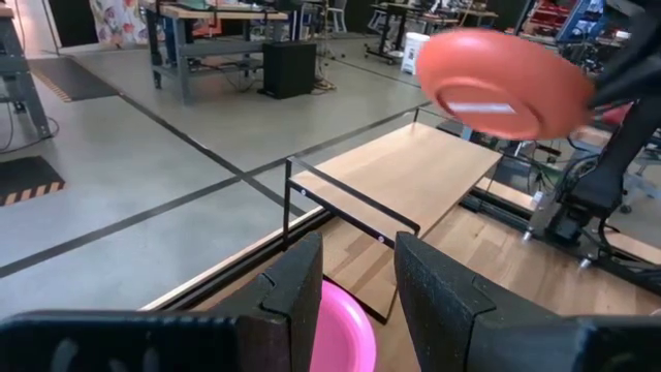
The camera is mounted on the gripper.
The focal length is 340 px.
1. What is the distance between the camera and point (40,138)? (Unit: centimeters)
243.0 cm
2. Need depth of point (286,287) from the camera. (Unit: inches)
2.7 in
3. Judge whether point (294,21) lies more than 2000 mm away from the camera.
yes
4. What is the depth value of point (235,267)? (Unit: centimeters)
50.5 cm
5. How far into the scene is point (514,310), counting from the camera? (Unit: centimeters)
6.0 cm
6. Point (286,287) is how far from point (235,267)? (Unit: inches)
18.4 in
